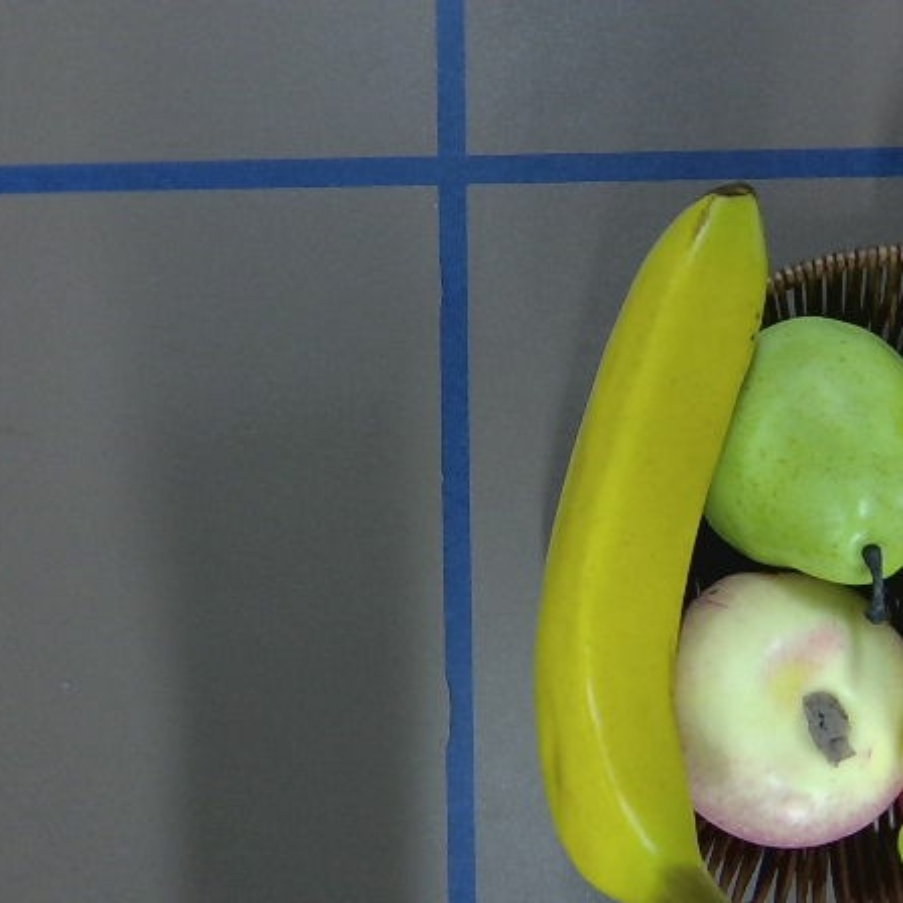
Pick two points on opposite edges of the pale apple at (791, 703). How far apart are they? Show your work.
Physical size ≈ 7.7 cm
Opposite edges: (780, 848), (802, 576)
Apparent size = √((802 − 780)² + (848 − 576)²) = 273 px
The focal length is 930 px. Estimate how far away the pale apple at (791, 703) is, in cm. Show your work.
Distance = focal length × physical size / apparent size = 930 × 7.7 / 273 = 26.2 cm
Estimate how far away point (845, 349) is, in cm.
26.6
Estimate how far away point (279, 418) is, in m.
0.337
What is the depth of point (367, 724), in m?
0.341
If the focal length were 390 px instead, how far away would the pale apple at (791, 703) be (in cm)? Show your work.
Distance = focal length × physical size / apparent size = 390 × 7.7 / 273 = 11.0 cm
